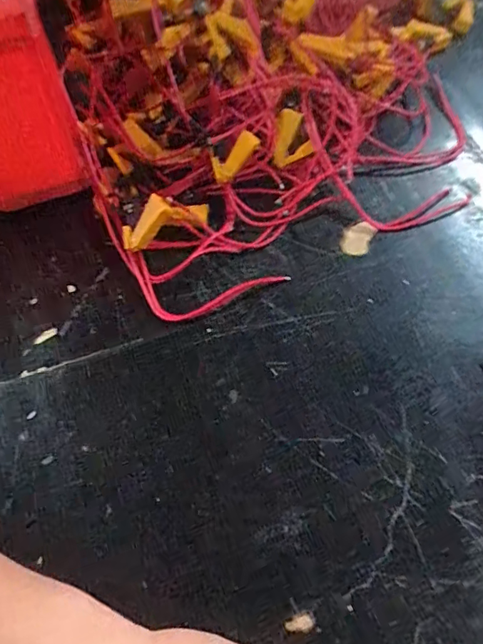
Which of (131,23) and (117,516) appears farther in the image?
(131,23)

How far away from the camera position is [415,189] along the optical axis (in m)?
0.378

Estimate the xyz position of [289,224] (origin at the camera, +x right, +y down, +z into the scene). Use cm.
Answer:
(3.6, -7.4, 36.2)

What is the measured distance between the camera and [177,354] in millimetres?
319

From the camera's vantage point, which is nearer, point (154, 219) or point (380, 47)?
point (154, 219)

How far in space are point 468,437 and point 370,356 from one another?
0.075m

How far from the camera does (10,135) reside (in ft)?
1.100

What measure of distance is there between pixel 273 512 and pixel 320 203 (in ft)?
0.742

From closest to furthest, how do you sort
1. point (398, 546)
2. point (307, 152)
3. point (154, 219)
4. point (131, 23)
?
point (398, 546) → point (154, 219) → point (307, 152) → point (131, 23)

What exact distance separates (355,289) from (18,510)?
255 mm

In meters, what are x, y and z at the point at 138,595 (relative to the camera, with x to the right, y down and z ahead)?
(-0.054, 0.143, 0.250)

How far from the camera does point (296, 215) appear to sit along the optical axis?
36.4 cm

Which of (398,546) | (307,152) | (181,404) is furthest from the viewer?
(307,152)

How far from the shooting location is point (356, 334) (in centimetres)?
32.5

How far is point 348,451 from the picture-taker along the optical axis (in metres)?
0.287

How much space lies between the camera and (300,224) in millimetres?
363

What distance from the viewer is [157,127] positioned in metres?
0.368

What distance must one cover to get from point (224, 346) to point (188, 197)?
12.7cm

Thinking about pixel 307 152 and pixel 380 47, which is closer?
pixel 307 152

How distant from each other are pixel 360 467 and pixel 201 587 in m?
0.110

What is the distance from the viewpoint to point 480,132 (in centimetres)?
40.9

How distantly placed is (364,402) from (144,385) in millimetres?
141

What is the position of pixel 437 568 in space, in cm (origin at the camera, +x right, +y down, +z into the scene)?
(10.5, 13.2, 25.7)
